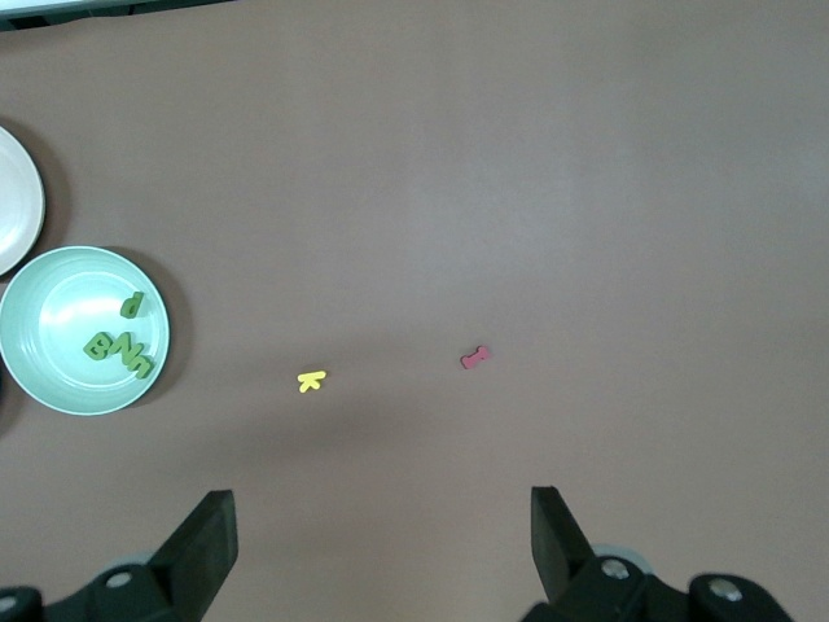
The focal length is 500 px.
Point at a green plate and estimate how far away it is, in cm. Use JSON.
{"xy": [65, 298], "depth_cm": 59.4}
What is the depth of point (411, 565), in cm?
63.1
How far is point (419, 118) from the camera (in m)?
0.591
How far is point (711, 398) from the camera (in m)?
0.620
